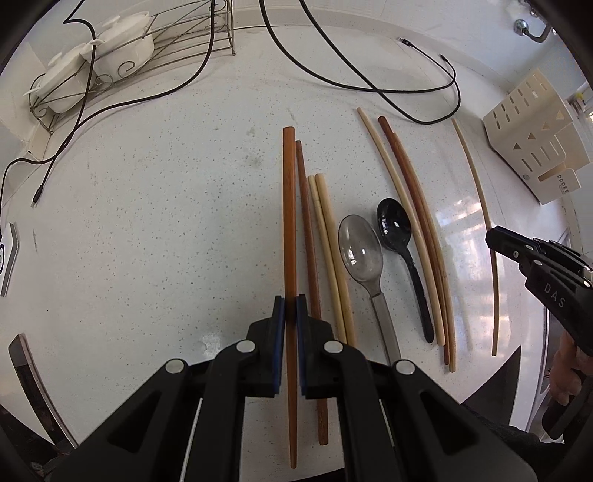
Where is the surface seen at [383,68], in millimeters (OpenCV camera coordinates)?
(126, -253, 226)

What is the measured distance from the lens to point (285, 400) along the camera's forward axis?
0.141 m

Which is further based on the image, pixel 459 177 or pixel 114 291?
pixel 459 177

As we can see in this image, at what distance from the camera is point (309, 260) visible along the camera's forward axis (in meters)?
0.162

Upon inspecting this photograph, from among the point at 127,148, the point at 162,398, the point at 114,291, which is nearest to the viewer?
the point at 162,398

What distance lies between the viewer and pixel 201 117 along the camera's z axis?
0.178 metres

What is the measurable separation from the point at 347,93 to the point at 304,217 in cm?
16.0

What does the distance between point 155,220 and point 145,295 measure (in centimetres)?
5.9

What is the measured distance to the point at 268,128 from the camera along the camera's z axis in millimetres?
182

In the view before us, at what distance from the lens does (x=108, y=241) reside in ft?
0.482

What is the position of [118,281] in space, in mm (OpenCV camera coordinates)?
(-140, 26, 142)

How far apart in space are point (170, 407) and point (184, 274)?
11.9 cm

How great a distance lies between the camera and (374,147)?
0.191m

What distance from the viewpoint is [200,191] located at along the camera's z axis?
164 mm

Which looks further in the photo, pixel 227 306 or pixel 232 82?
pixel 232 82

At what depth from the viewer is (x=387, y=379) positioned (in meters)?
0.064

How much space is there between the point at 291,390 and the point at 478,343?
202mm

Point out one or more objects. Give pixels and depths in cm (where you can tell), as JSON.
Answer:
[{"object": "reddish-brown chopstick", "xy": [288, 222], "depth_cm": 12.8}, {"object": "black spoon", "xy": [394, 228], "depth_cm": 16.4}, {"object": "wire rack", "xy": [122, 74]}, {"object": "clear grey spoon", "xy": [361, 252]}, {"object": "dark brown chopstick", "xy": [307, 237], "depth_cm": 16.5}, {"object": "speckled white counter", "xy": [166, 230], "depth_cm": 15.5}]
